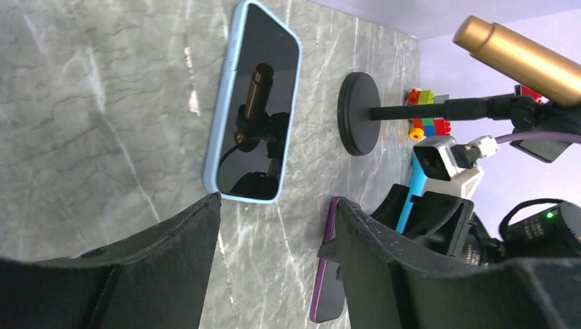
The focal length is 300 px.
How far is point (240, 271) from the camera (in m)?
0.241
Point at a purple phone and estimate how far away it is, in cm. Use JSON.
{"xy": [327, 303], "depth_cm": 34.9}
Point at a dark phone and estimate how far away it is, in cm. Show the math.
Pixel: (251, 164)
Edges: (245, 197), (276, 22)
Span in pixels = sqrt((276 - 245)^2 + (197 - 22)^2) = 178 px
Actual span ≈ 14.6 cm
Depth = focal length * actual span / span in pixels = 300 * 14.6 / 178 = 24.6 cm
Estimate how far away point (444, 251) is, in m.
0.246
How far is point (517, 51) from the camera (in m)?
0.252
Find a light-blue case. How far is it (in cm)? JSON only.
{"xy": [238, 20], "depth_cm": 21.5}
